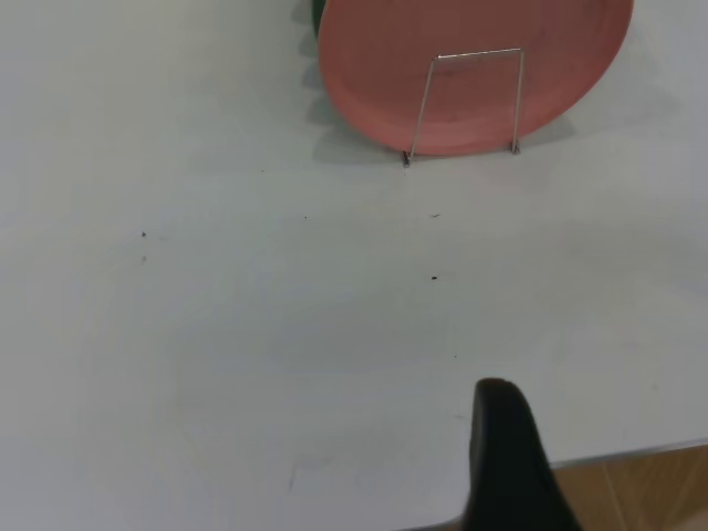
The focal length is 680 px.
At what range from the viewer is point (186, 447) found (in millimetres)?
422

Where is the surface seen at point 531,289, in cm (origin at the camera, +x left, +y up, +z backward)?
(-11.6, -1.1, -46.5)

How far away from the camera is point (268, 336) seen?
454mm

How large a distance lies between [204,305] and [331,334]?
91 mm

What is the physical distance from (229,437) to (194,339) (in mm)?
73

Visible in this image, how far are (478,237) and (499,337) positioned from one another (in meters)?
0.078

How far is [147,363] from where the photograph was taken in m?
0.448

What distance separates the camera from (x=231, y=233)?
492mm

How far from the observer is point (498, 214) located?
0.493 metres

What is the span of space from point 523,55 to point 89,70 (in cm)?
35.2

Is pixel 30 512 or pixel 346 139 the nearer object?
pixel 30 512

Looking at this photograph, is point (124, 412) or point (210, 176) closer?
point (124, 412)

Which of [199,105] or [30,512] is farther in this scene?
[199,105]

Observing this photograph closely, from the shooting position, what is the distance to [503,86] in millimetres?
483

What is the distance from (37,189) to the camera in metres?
0.514

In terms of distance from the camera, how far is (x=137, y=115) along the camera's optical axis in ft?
1.785

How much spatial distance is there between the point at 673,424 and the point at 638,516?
61 mm

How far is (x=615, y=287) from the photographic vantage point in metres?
0.465

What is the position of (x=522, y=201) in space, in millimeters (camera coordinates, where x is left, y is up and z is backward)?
(-118, 53, -498)

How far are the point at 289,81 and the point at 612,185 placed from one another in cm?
26.6

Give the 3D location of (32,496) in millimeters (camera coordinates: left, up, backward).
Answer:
(198, -134, -411)
